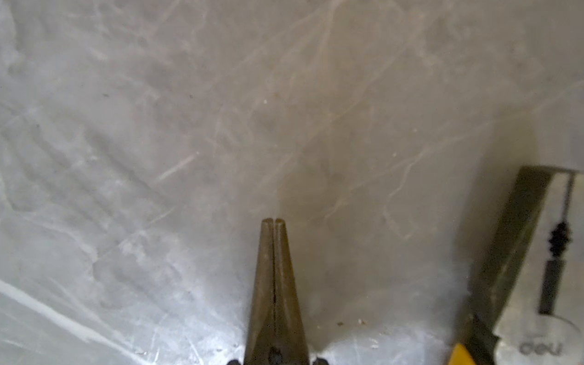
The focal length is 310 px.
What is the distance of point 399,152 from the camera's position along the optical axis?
91 mm

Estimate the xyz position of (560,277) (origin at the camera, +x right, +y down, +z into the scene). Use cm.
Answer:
(6.5, 2.2, 8.0)

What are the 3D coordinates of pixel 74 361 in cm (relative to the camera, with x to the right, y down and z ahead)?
(-8.3, 6.4, 10.9)

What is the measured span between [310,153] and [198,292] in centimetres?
5.7

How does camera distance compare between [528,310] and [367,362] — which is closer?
[528,310]

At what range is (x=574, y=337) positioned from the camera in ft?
0.269

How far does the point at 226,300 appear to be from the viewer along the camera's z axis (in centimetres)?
10.1

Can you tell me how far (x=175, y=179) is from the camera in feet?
0.313

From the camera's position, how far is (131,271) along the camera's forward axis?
10.1cm

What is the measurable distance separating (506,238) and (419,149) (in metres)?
0.031

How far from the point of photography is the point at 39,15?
0.088 m

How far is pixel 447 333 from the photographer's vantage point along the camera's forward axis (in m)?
0.100

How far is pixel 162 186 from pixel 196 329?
48 millimetres

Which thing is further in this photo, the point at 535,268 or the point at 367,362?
the point at 367,362

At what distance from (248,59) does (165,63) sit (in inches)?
0.97

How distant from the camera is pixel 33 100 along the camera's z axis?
0.304ft

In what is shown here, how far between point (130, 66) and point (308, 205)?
0.065 metres

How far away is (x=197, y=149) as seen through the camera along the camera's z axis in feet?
0.306

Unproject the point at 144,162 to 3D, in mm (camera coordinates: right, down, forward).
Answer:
(-46, -6, 95)

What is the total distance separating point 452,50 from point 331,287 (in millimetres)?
70
